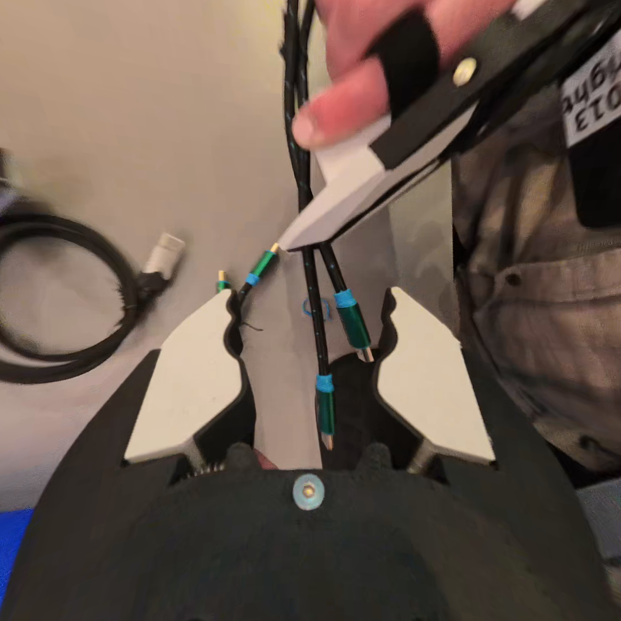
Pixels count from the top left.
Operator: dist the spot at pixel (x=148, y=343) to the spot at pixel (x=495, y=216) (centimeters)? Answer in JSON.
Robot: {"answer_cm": 35.5}
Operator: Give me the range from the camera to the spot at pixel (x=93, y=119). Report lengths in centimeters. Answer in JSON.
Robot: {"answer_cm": 21.2}
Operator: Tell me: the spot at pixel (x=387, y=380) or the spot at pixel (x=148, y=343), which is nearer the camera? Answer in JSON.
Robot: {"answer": "spot at pixel (x=387, y=380)"}
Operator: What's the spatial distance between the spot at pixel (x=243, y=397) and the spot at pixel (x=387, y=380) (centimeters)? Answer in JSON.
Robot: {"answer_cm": 4.1}
